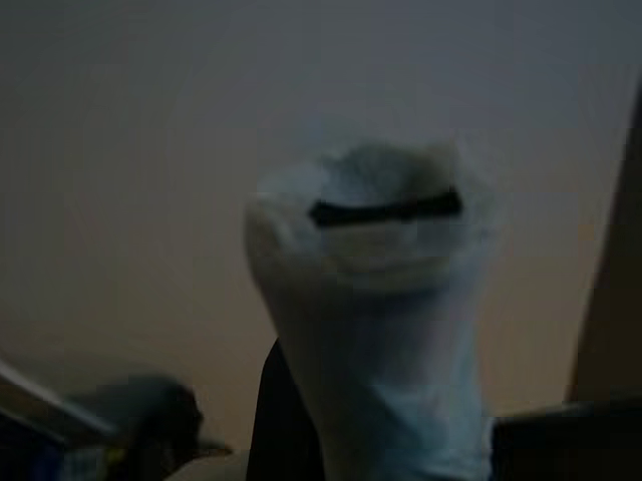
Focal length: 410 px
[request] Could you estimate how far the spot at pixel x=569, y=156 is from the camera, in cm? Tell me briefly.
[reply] The depth of the spot at pixel x=569, y=156 is 39.6 centimeters.
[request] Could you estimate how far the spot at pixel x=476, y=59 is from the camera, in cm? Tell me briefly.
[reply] The depth of the spot at pixel x=476, y=59 is 33.0 centimeters.
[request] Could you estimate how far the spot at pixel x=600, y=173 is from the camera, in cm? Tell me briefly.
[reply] The depth of the spot at pixel x=600, y=173 is 41.1 centimeters.
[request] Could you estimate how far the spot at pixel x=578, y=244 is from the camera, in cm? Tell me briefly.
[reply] The depth of the spot at pixel x=578, y=244 is 47.4 centimeters.
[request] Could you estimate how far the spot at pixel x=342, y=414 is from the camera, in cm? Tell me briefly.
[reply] The depth of the spot at pixel x=342, y=414 is 8.0 centimeters.
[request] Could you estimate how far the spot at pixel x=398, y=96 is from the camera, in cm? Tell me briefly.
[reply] The depth of the spot at pixel x=398, y=96 is 34.3 centimeters.
